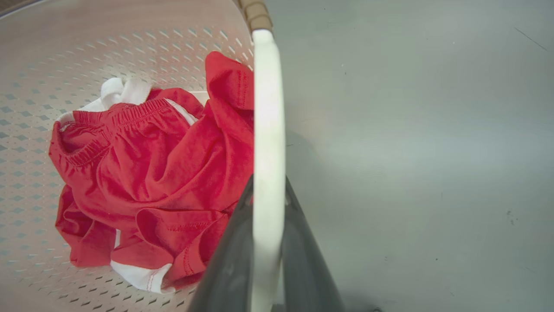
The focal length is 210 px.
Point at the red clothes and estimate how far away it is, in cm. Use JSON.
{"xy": [151, 164], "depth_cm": 17.7}
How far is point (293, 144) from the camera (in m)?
0.231
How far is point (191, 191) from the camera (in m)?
0.179
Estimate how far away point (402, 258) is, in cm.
20.2
